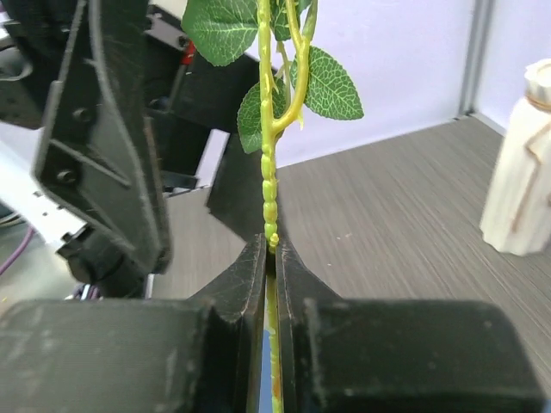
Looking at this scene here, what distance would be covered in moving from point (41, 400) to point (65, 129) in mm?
148

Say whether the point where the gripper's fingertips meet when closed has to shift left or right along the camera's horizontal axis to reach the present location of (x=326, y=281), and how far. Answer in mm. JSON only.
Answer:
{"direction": "right", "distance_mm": 75}

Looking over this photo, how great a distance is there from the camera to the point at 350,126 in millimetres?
777

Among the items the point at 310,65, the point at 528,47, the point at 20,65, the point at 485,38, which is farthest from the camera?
the point at 485,38

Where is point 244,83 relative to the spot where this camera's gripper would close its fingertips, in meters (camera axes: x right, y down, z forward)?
(-0.017, -0.094, 0.058)

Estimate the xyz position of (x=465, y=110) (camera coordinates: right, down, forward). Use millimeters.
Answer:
(441, -223, 781)

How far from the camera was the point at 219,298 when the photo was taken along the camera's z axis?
0.263 ft

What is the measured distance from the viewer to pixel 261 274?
100mm

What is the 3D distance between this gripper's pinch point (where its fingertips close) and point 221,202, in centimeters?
7.1

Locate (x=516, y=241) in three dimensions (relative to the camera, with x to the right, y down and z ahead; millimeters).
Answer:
(315, 46, 439)

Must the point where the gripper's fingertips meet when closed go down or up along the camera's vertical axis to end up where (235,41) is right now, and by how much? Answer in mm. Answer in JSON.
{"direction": "up", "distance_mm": 80}

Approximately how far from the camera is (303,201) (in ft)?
2.079

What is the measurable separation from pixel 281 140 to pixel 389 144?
235mm

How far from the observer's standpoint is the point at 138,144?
0.133m

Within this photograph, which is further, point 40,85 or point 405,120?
point 405,120

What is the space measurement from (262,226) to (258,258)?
7.4cm

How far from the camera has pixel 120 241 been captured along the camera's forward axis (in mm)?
137

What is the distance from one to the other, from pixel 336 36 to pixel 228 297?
67.9 centimetres

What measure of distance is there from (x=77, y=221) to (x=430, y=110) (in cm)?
75.3

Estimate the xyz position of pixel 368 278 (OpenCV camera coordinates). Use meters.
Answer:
(0.130, 0.103, 0.479)

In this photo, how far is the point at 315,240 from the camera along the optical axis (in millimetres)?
554

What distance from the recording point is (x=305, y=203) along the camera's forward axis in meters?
0.628

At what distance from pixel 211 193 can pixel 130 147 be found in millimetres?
86

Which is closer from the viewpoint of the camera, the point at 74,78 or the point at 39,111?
the point at 74,78

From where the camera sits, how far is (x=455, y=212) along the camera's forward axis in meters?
0.536

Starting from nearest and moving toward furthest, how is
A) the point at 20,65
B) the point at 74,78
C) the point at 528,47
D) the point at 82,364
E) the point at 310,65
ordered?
the point at 82,364, the point at 310,65, the point at 74,78, the point at 20,65, the point at 528,47

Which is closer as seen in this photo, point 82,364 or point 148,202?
point 82,364
